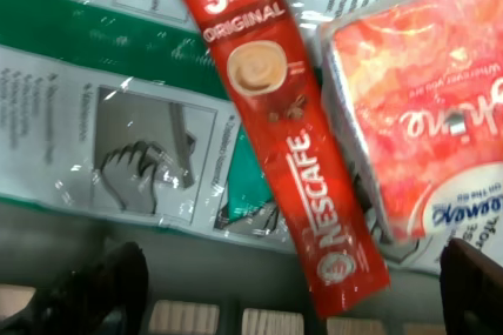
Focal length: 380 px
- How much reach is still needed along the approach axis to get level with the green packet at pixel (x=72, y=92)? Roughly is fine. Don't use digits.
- Five centimetres
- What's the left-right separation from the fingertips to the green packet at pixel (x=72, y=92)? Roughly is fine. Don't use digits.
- Left: seven centimetres
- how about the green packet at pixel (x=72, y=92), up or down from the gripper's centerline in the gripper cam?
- Up
